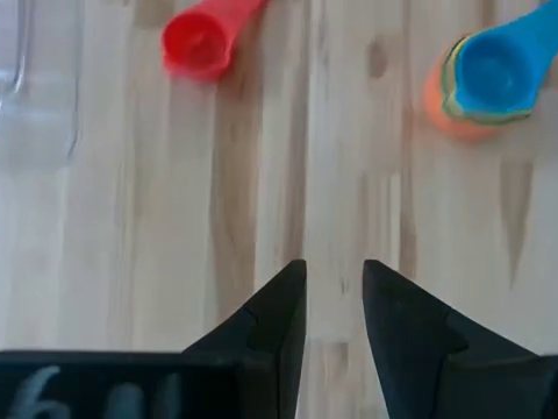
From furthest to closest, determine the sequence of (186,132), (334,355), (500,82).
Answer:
(186,132), (334,355), (500,82)

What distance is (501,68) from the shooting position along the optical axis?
29.2 centimetres

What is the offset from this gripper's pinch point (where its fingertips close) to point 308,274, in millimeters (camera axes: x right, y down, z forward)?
(10, 39, 234)

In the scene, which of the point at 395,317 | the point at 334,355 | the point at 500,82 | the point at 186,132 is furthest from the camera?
the point at 186,132

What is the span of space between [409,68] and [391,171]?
101 millimetres

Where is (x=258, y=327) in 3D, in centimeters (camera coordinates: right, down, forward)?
(-0.3, 2.1, 6.6)

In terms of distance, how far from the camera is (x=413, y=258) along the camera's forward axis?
0.337 m

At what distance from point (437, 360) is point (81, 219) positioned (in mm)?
364

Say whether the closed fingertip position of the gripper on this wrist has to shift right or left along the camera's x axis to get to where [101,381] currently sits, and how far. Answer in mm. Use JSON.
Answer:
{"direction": "left", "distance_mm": 34}

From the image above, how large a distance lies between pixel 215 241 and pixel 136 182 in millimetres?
92

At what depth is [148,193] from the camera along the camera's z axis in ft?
1.172

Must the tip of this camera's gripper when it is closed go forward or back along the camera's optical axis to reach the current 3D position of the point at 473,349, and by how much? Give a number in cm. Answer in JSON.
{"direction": "back", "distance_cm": 5.1}

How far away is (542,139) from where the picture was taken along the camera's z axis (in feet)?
1.105

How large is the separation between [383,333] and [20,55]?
1.418 ft

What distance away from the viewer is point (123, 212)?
0.357 metres

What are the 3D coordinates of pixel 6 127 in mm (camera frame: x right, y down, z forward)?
(-256, -77, 370)

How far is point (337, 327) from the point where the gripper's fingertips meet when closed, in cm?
24.7

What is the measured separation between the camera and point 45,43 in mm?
374

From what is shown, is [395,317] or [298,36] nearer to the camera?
[395,317]

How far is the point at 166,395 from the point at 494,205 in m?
0.367

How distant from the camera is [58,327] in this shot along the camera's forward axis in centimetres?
35.3

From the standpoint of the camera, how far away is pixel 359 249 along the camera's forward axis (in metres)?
0.341

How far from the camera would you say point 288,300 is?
0.077m

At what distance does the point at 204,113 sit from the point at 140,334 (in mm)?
211

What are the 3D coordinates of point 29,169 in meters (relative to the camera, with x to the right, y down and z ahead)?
(-0.232, -0.037, 0.366)

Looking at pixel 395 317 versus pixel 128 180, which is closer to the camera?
pixel 395 317
